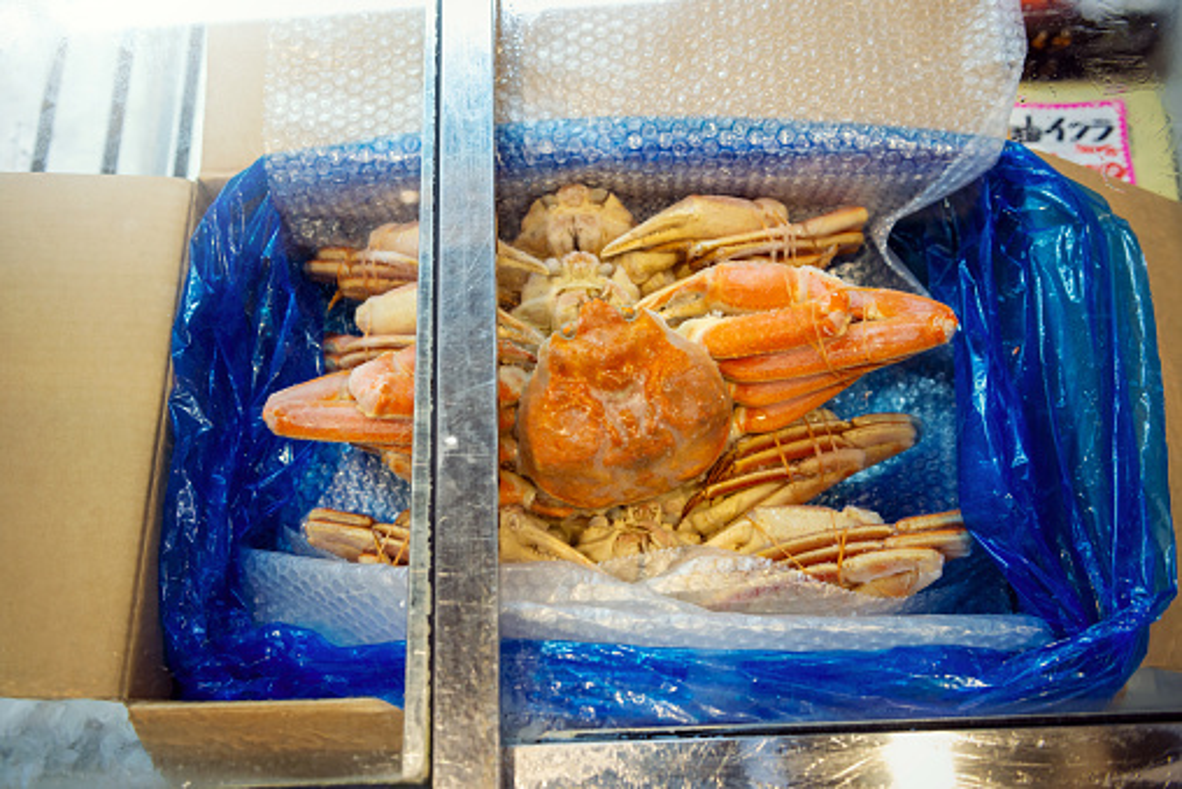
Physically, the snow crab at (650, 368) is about 43.0 cm in length.
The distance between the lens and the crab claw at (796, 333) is 68.6 cm.
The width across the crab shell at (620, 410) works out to 12.4 cm.
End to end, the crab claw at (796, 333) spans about 19.3 cm.
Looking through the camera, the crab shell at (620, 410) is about 65.8 cm away.
